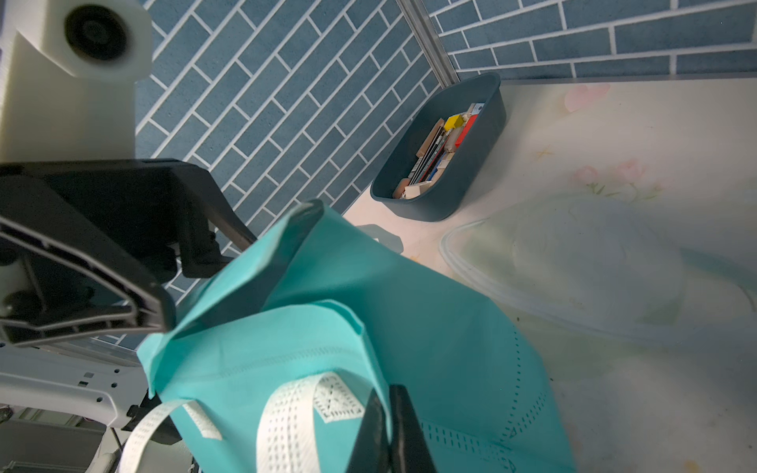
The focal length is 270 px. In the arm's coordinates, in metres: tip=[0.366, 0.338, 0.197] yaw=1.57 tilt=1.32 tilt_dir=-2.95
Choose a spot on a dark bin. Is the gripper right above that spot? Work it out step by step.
Dark bin: pixel (437, 202)
Going straight down, the gripper lands at: (530, 470)
Gap right in the picture ~ -0.013 m
Gap up in the picture ~ 0.279 m
Picture right, in the arm's axes = (cos(yaw), sin(yaw)) = (cos(1.57), sin(1.57)) = (0.001, 1.000)
Picture up, in the arm's axes = (-sin(yaw), cos(yaw)) = (-1.000, 0.001)
Move = gap right * picture right + gap up * picture up = -0.013 * (0.001, 1.000) + 0.279 * (-1.000, 0.001) = (-0.279, -0.013) m
New position = tip + move = (0.366, 0.338) + (-0.279, -0.013) = (0.087, 0.325) m
Distance to move = sqrt((-0.279)**2 + (-0.013)**2) = 0.279 m
Lined up (within 0.02 m)? 0.279 >= 0.02, so no
